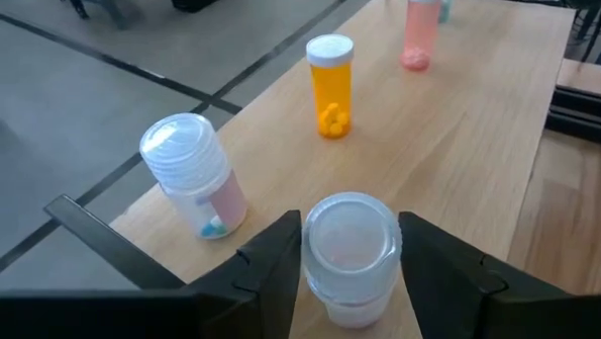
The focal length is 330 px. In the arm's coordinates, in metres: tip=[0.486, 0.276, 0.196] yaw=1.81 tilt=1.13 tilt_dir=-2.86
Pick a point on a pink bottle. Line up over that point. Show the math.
Pink bottle: pixel (418, 35)
Where the gripper would land: (355, 228)
Error right in the picture ~ 0.060 m
Error up in the picture ~ 0.185 m
Picture right, in the arm's axes = (cos(yaw), sin(yaw)) = (cos(1.81), sin(1.81)) = (-0.237, 0.972)
Picture up, in the arm's axes = (-sin(yaw), cos(yaw)) = (-0.972, -0.237)
Move = error right * picture right + error up * picture up = 0.060 * (-0.237, 0.972) + 0.185 * (-0.972, -0.237) = (-0.194, 0.014) m
Goal = tip + move = (0.486, 0.276) + (-0.194, 0.014) = (0.292, 0.290) m
Distance to move = sqrt((-0.194)**2 + 0.014**2) = 0.195 m
Lined up before the move (within 0.02 m)? 0.195 >= 0.02, so no
